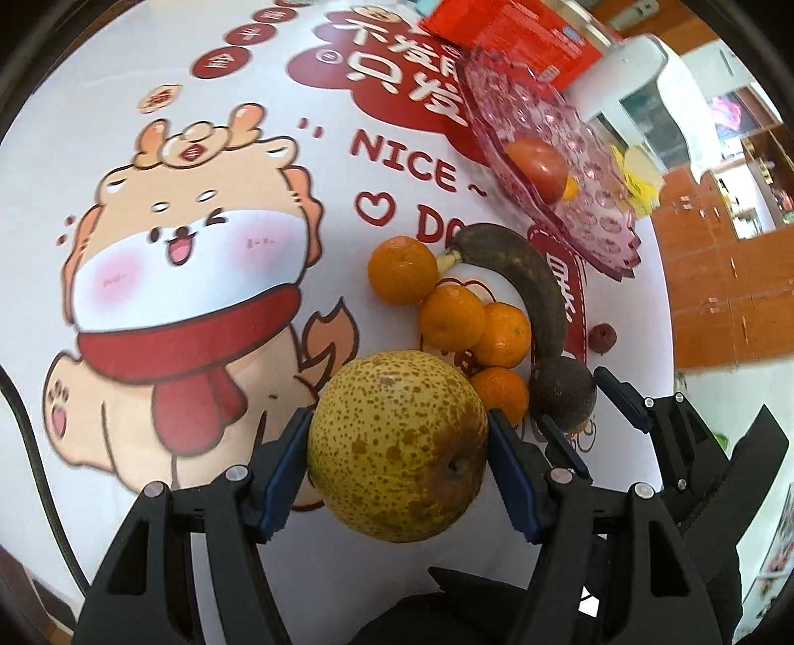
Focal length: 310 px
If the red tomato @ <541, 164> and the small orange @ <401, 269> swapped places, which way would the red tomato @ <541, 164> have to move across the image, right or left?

left

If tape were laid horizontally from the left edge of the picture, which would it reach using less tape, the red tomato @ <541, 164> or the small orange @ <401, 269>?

the small orange

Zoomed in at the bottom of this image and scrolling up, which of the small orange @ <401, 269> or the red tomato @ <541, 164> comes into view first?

the small orange

